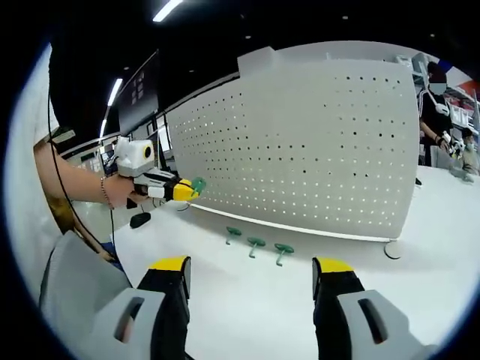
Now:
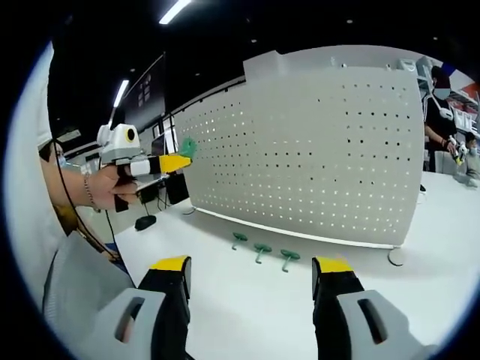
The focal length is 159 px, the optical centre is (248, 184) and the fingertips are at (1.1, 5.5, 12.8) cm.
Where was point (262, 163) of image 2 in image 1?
[255, 157]
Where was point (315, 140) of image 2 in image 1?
[308, 133]
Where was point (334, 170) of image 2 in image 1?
[327, 163]
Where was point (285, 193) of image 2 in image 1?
[278, 186]
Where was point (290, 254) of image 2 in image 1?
[284, 248]
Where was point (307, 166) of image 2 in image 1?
[299, 159]
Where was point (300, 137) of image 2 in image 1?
[293, 131]
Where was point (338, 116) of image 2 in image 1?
[331, 108]
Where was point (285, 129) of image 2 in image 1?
[278, 122]
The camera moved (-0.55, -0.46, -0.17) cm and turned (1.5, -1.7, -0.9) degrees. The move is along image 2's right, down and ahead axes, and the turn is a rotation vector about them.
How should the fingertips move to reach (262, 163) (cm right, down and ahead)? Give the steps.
Match in image 1: (255, 157)
Lens distortion: small
Without the rotation = (255, 157) rotated by (-1.5, 1.7, 0.9) degrees = (260, 161)
Disparity in x = 260 − 262 = -2 px, too small to triangulate
Depth by eye ≈ 36.7 cm
Right of the camera = (x − centre x) × depth ÷ focal length = (262 − 248) × 36.7 ÷ 159 = 3.2 cm
Down from the camera = (y − centre y) × depth ÷ focal length = (163 − 184) × 36.7 ÷ 159 = -4.8 cm
Offset = (right, down, depth) − fingertips = (3.2, -4.8, 36.7) − (1.1, 5.5, 12.8) = (2.1, -10.3, 23.9) cm
Would the fingertips close on that exact spot? no
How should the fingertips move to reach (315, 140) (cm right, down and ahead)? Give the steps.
Match in image 1: (308, 133)
Lens distortion: small
Without the rotation = (308, 133) rotated by (-1.5, 1.7, 0.9) degrees = (314, 138)
Disparity in y = 138 − 140 = -2 px, too small to triangulate
Depth by eye ≈ 27.9 cm
Right of the camera ≈ 12.8 cm
Down from the camera ≈ -8.4 cm
Offset = (right, down, depth) − fingertips = (12.8, -8.4, 27.9) − (1.1, 5.5, 12.8) = (11.7, -13.9, 15.1) cm
Would the fingertips close on that exact spot? no
